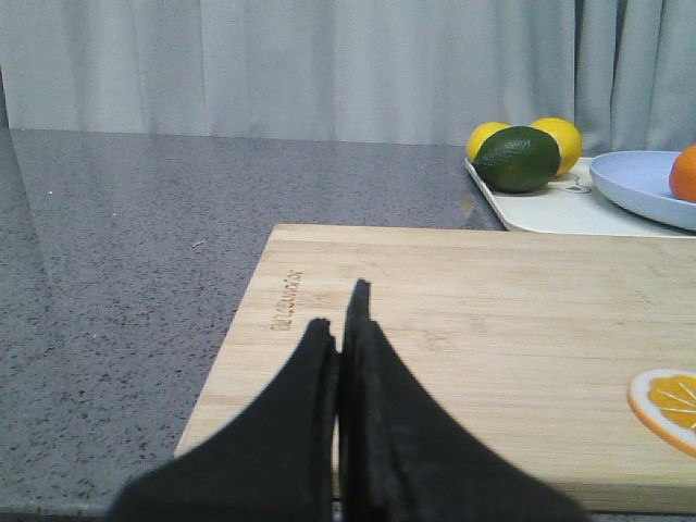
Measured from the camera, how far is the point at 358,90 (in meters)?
0.749

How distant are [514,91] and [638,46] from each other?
168 mm

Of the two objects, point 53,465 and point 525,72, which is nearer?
point 53,465

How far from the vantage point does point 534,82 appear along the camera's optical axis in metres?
0.742

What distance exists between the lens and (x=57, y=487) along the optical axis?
0.646 ft

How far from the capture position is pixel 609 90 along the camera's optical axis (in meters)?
0.745

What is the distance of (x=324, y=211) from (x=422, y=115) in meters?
0.335

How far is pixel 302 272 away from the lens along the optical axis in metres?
0.333

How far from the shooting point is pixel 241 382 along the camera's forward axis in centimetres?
23.1

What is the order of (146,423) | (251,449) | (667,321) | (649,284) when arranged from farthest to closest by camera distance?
(649,284), (667,321), (146,423), (251,449)

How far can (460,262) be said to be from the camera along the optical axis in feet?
1.162

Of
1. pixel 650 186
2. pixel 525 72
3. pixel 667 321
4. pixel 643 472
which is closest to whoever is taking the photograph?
pixel 643 472

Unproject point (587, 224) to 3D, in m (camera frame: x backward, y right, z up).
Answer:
(-0.468, 0.208, 0.011)

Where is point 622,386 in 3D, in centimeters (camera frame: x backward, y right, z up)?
(-23.6, 12.0, -6.6)

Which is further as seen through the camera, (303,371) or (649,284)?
(649,284)

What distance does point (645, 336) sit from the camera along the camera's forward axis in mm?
275

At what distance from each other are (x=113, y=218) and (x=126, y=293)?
0.150 metres

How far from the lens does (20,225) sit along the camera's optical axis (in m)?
0.440

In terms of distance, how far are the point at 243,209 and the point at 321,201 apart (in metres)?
0.076

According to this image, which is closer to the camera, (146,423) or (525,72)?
(146,423)

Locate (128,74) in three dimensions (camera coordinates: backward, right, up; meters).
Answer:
(-0.742, -0.304, 0.224)

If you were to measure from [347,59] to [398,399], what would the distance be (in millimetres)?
702

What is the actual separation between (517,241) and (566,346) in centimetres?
13.5
